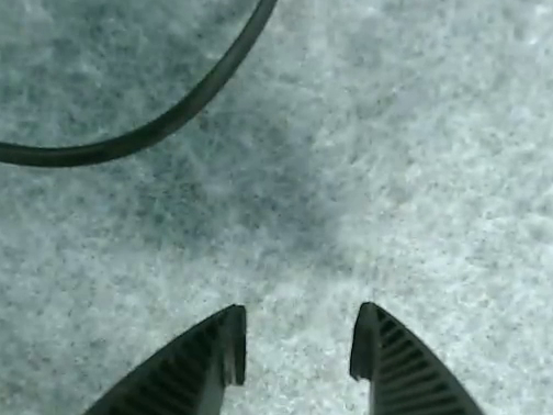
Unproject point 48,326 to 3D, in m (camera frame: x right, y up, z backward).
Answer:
(-0.065, -0.034, -0.142)

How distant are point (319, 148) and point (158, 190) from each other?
0.153 feet

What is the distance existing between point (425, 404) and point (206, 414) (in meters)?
0.043

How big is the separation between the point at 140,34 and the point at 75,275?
0.068 metres

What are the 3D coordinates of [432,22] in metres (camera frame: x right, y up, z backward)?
(0.042, 0.050, -0.136)

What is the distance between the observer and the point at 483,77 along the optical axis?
0.454 ft

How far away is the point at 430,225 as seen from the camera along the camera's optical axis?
14.3 cm

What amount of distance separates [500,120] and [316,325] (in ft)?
0.258

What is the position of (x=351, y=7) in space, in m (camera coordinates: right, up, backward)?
(0.020, 0.054, -0.135)

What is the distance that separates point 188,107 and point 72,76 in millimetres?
31

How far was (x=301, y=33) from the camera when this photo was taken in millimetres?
136

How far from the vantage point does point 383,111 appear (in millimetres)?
138

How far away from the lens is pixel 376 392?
94mm

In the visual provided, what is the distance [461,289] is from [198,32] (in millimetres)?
104

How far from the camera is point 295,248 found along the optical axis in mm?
142

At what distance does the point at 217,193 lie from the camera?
14.0cm

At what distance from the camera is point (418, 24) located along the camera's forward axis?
0.136m

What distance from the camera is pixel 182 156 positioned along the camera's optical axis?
13.8cm
